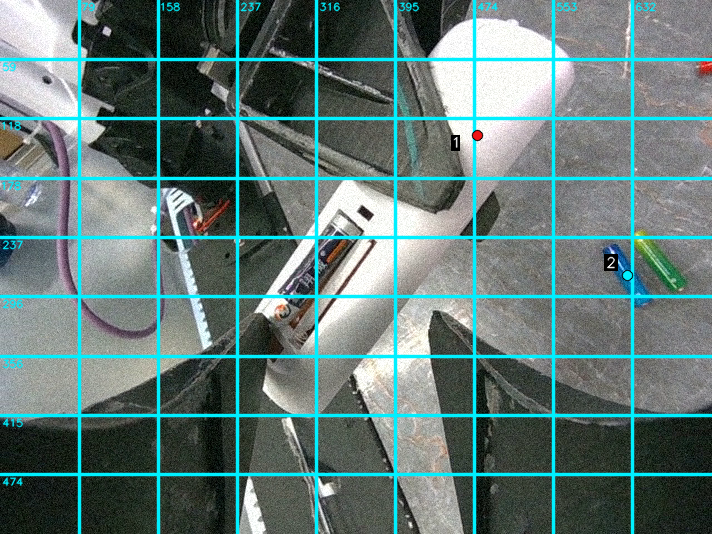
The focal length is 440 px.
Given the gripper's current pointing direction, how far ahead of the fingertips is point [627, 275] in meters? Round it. 0.09 m
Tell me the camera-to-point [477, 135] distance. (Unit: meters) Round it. 0.12 m
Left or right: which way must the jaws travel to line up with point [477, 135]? right
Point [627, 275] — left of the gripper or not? no
